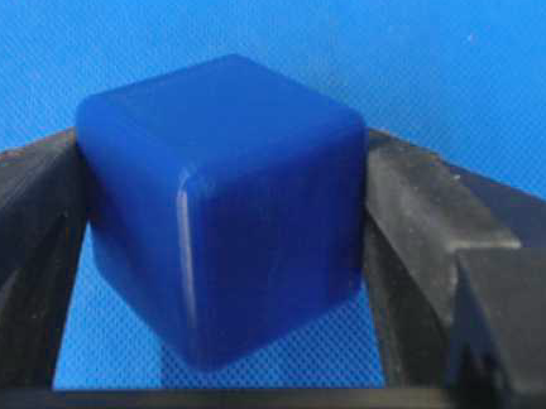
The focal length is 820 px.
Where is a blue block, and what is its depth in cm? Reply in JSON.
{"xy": [225, 168], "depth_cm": 11.7}
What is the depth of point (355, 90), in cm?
18.3
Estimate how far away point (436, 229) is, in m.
0.104
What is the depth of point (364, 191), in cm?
13.4
